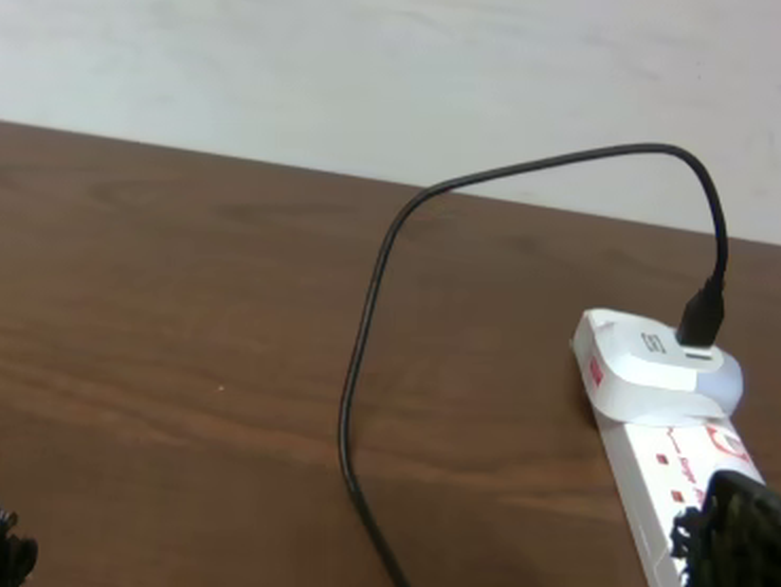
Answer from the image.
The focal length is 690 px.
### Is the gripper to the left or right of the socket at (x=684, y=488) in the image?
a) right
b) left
b

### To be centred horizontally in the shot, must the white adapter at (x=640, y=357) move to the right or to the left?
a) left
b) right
a

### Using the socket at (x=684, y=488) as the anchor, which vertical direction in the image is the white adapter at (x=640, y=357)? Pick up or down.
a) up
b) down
a

